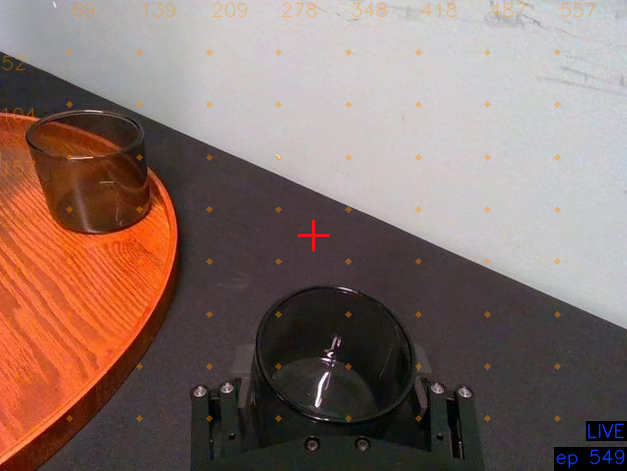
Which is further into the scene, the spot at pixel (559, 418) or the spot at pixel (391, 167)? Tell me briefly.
The spot at pixel (391, 167) is further away.
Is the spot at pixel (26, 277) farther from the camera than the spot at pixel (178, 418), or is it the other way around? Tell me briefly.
The spot at pixel (26, 277) is further away.
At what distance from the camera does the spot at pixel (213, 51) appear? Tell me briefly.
Estimated at 34.8 centimeters.
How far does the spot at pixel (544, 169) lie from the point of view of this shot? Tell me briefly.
The camera is 26.9 centimeters from the spot at pixel (544, 169).
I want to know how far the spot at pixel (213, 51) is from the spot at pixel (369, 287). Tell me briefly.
Best guess: 25.5 centimeters.
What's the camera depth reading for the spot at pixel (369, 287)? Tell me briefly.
27.5 centimeters, roughly.
